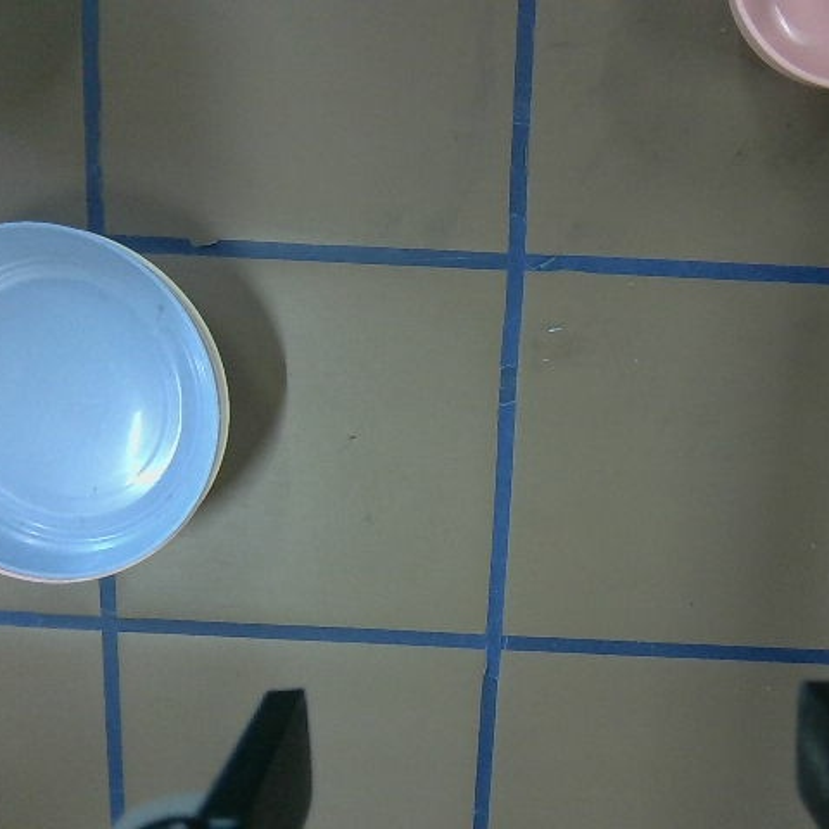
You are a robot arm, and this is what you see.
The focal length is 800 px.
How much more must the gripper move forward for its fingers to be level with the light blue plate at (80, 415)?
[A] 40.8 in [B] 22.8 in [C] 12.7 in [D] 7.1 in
C
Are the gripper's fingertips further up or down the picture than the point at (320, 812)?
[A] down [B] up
B
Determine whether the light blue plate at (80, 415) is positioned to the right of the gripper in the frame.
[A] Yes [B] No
B
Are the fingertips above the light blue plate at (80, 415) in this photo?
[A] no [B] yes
A
